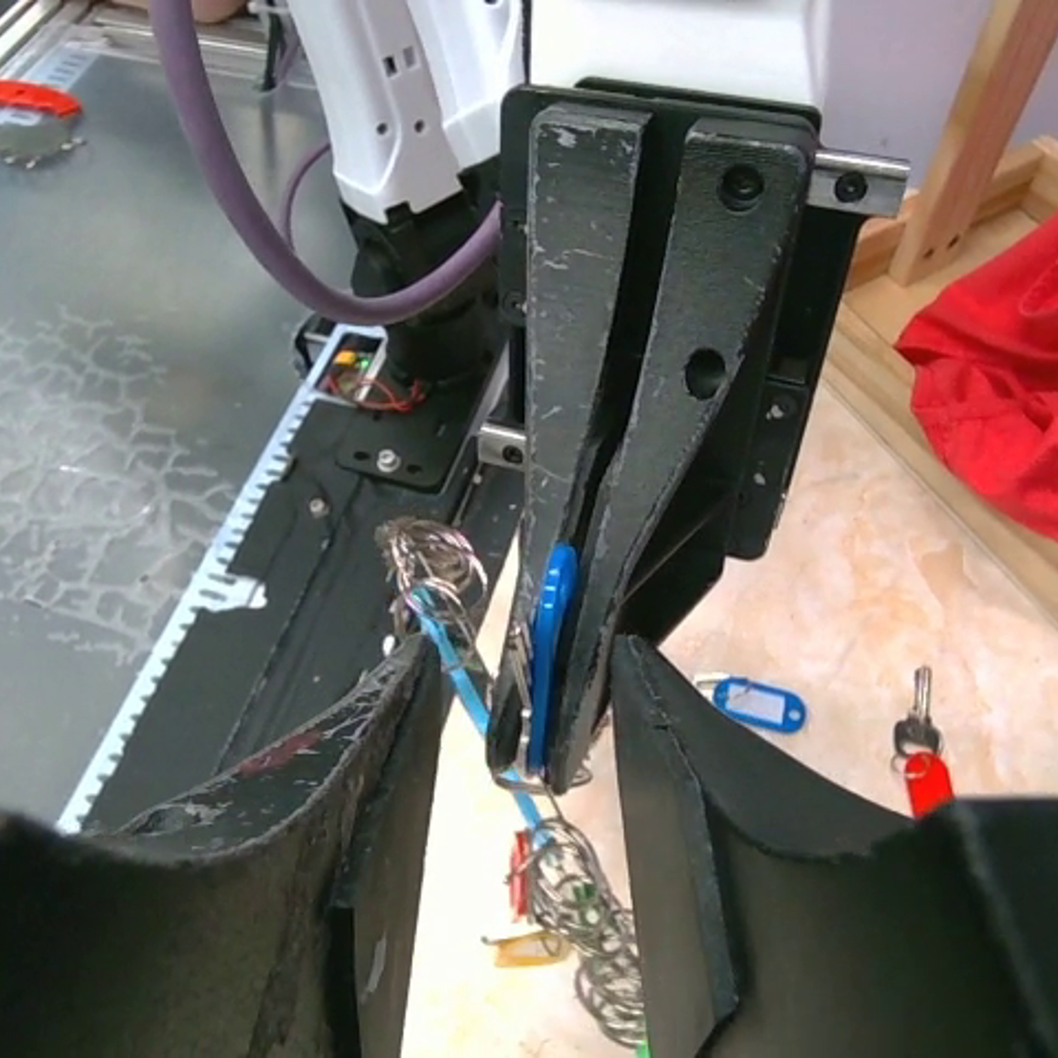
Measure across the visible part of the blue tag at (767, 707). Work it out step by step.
Actual size ≈ 5.0 cm
Endpoints: (712, 691), (806, 718)
Apparent size = sqrt((806 - 712)^2 + (718 - 691)^2) = 98 px
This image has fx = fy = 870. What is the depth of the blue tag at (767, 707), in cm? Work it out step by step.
Depth = focal length * actual size / apparent size = 870 * 5.0 / 98 = 44.4 cm
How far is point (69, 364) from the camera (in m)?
0.576
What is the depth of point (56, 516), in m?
0.517
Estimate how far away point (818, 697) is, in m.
0.454
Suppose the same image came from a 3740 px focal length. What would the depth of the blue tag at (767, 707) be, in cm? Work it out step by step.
Depth = focal length * actual size / apparent size = 3740 * 5.0 / 98 = 190.8 cm
